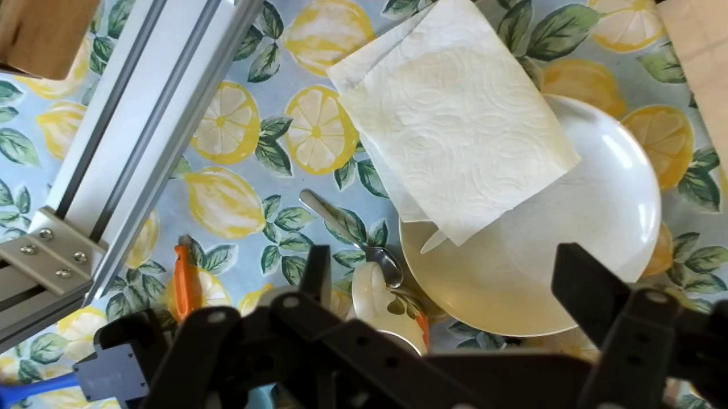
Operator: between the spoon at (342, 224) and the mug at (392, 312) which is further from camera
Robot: the spoon
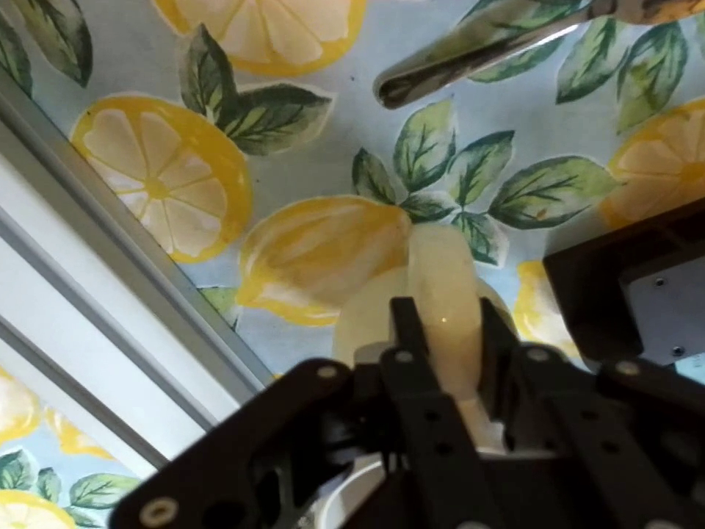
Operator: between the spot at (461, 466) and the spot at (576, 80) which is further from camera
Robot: the spot at (576, 80)
